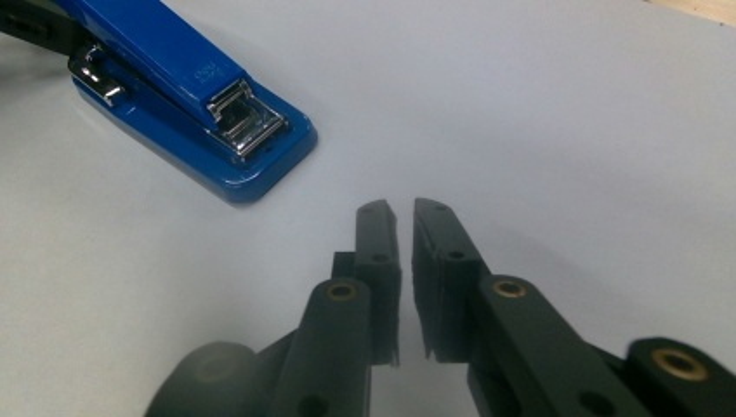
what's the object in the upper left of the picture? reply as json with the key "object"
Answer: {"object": "stapler"}
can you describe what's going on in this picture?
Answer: a dark robot gripper reaches in from the bottom of the frame, with its two fingers close together over a plain whitish surface. a blue stapler with shiny metal parts lies at the upper left, partly cut off by the edge. there's a bit of light wood-coloured surface in the top right corner.
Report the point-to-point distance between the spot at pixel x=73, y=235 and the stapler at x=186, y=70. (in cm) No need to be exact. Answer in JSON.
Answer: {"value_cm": 8}
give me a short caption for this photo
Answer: robot gripper near a blue stapler
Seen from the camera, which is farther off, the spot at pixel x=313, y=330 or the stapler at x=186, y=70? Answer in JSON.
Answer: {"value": "stapler at x=186, y=70"}
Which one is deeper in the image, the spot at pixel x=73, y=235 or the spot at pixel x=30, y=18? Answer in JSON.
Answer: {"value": "spot at pixel x=30, y=18"}
